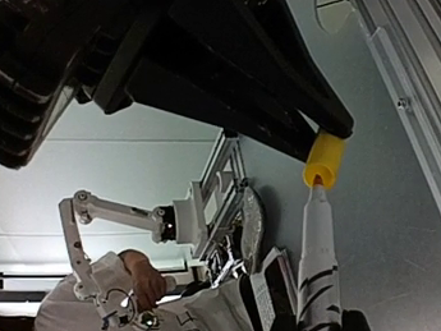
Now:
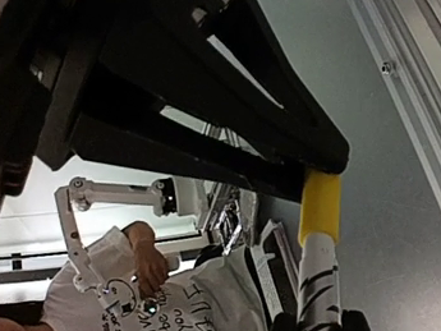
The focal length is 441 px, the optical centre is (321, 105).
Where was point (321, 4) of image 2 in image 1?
[340, 44]
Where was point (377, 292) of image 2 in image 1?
[381, 310]
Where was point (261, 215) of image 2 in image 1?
[265, 242]
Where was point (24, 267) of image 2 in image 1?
[6, 287]
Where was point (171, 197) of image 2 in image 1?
[171, 224]
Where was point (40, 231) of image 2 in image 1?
[27, 253]
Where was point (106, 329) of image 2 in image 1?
out of view
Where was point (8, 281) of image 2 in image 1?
out of view
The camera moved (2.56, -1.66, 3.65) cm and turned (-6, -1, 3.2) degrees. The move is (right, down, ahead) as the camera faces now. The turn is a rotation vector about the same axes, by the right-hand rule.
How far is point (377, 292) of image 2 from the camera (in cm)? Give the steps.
In image 1: (381, 310)
Lens distortion: too large to triangulate
Estimated depth ≈ 40.1 cm
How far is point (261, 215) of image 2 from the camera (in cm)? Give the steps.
In image 1: (265, 242)
Lens distortion: too large to triangulate
Estimated depth ≈ 69.4 cm
